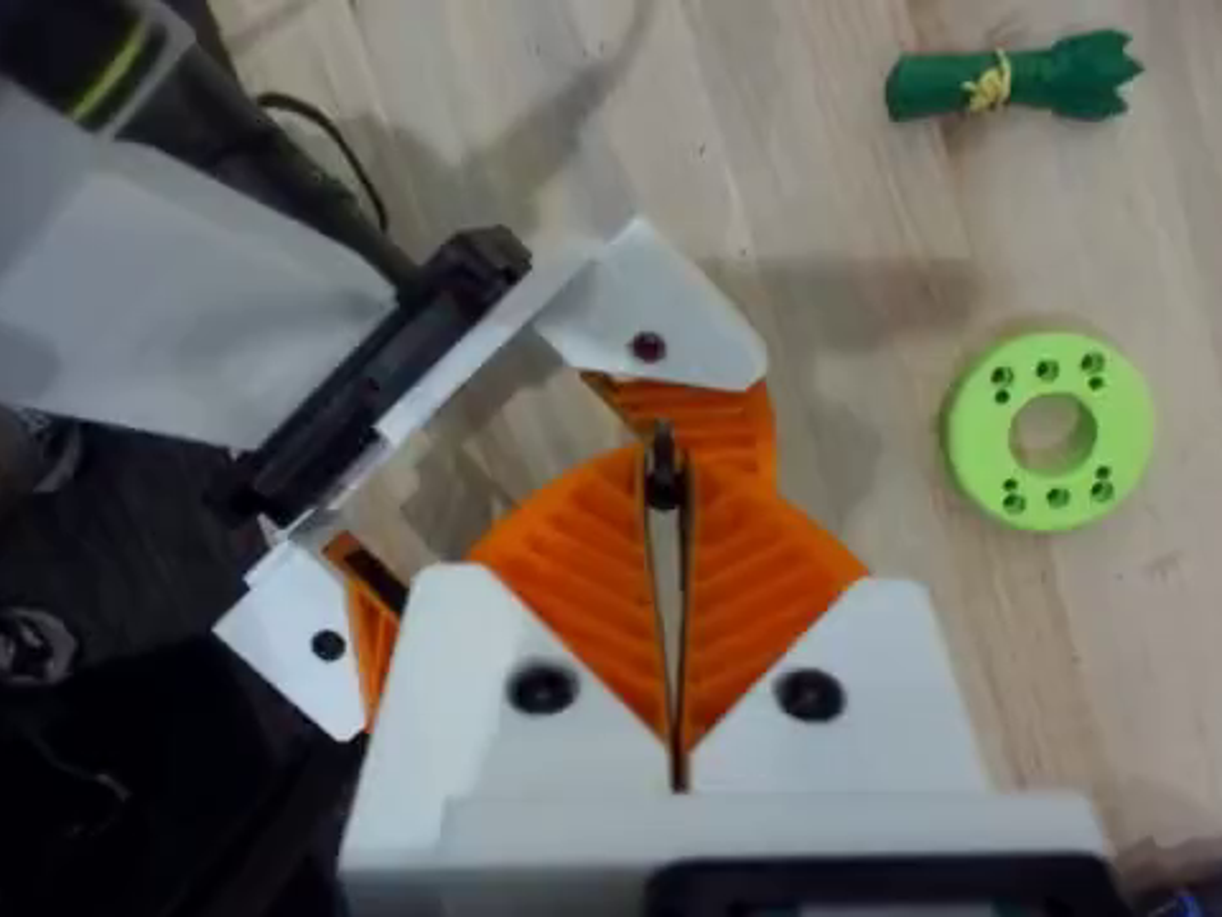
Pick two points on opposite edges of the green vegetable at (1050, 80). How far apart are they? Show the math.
Real size ≈ 10.0 cm
Edges: (888, 102), (1143, 69)
Size in pixels = √((1143 − 888)² + (102 − 69)²) = 257 px
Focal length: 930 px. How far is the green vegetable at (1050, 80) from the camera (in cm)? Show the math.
Distance = focal length × real size / size in pixels = 930 × 10.0 / 257 = 36.2 cm
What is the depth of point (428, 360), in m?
0.236
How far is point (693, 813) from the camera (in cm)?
10.3
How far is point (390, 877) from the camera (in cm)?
11.0
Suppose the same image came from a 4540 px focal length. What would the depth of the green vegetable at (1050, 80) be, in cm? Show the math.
Distance = focal length × real size / size in pixels = 4540 × 10.0 / 257 = 176.7 cm
